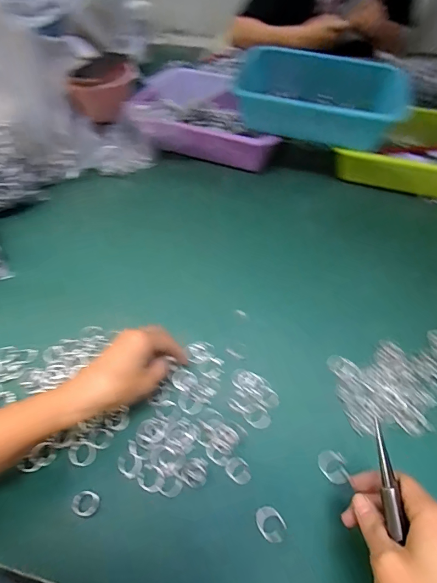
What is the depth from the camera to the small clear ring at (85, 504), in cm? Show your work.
Edges: (71, 504), (100, 504)
Actual span across the view: about 2.7 cm
Span in pixels = 100 - 71 = 29 px
Focal length: about 350 px
Distance = focal length * actual span / span in pixels = 350 * 2.7 / 29 = 32.6 cm
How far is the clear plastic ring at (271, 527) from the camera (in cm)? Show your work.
Edges: (271, 506), (271, 543)
Actual span across the view: about 3.3 cm
Span in pixels = 543 - 506 = 37 px
Distance = focal length * actual span / span in pixels = 350 * 3.3 / 37 = 31.2 cm
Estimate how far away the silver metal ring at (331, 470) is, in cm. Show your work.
Edges: (333, 451), (333, 484)
Actual span across the view: about 3.2 cm
Span in pixels = 484 - 451 = 33 px
Distance = focal length * actual span / span in pixels = 350 * 3.2 / 33 = 33.9 cm
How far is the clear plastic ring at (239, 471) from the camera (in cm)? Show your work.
Edges: (228, 460), (249, 481)
Actual span across the view: about 2.9 cm
Span in pixels = sqrt((249 - 228)^2 + (481 - 460)^2) = 30 px
Distance = focal length * actual span / span in pixels = 350 * 2.9 / 30 = 33.8 cm
